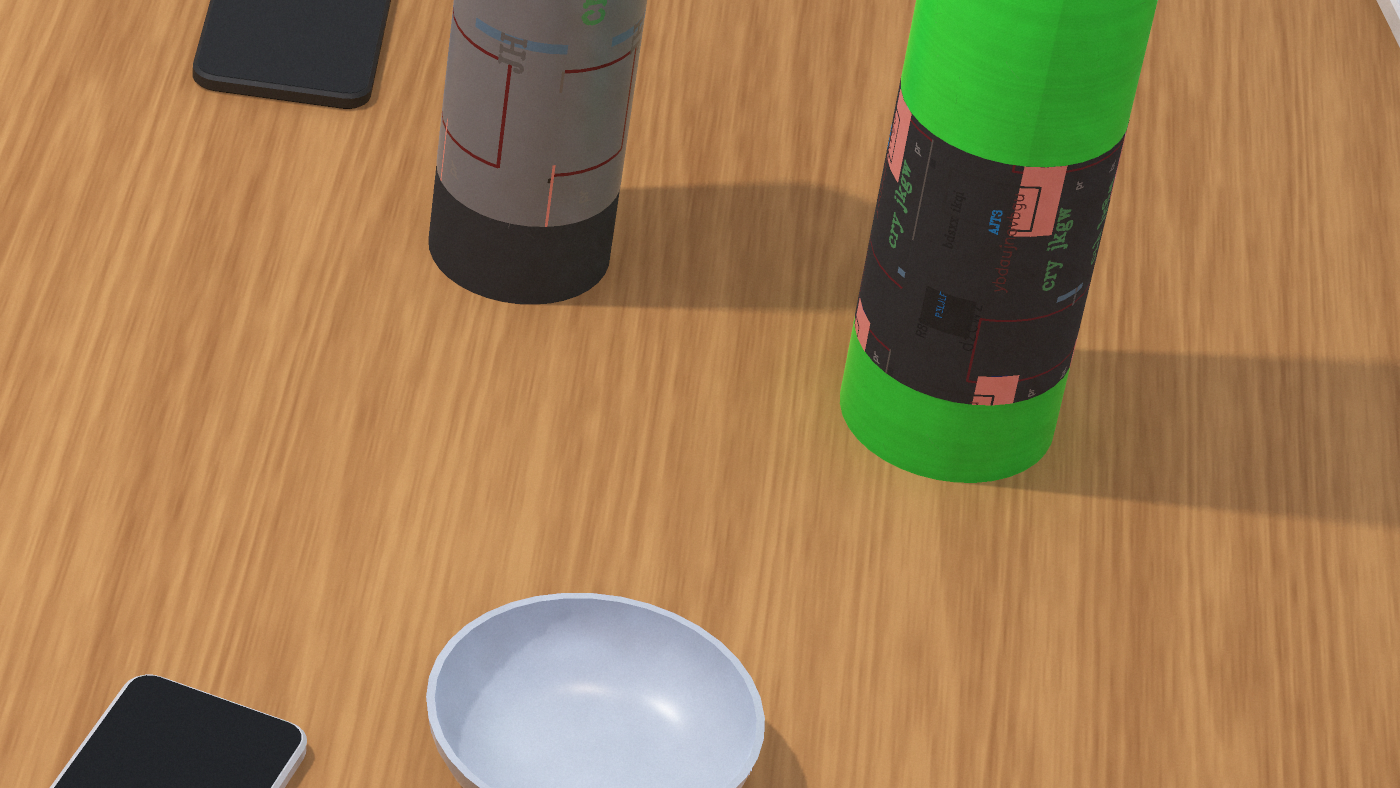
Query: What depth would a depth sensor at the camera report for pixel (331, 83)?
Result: 1.72 metres
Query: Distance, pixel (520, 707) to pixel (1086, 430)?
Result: 0.30 metres
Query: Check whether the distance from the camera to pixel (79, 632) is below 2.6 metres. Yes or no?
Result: Yes
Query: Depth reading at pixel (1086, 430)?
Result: 1.62 metres
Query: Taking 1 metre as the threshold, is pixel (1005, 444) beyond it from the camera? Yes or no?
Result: Yes
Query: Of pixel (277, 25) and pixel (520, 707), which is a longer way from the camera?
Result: Pixel (277, 25)
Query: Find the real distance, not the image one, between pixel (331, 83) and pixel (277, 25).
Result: 0.05 metres
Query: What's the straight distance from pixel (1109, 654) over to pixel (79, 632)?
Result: 0.39 metres
